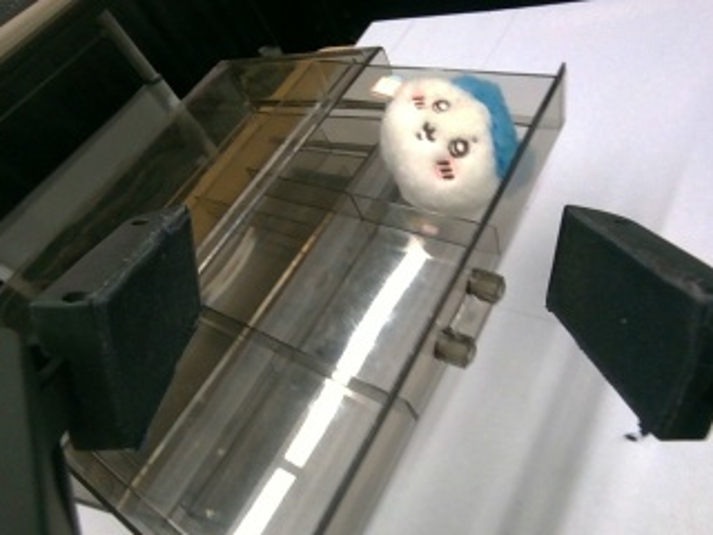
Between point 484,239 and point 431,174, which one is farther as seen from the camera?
point 431,174

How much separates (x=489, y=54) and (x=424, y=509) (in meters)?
0.335

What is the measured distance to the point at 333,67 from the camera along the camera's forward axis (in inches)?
10.05

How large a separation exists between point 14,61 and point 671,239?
1098 mm

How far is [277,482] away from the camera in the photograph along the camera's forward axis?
0.232 meters

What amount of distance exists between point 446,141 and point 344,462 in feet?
0.500

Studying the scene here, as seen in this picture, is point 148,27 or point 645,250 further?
point 148,27

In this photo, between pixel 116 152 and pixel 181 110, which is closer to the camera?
pixel 181 110

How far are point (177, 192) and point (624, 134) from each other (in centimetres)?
27.8

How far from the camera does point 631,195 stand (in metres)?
0.256

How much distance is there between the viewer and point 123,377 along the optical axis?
0.074m

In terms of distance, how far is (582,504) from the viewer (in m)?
0.183

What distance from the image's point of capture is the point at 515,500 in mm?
192

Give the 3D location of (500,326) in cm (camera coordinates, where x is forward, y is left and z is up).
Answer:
(24.0, -7.1, -2.9)

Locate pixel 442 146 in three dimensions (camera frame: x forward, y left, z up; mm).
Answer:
(189, -33, 47)

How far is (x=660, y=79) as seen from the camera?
0.297 meters

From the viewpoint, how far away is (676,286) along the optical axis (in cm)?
7.5

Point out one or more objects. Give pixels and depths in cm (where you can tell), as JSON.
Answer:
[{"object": "clear drawer", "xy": [324, 335]}, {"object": "plush toy", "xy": [446, 134], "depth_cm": 18.9}]
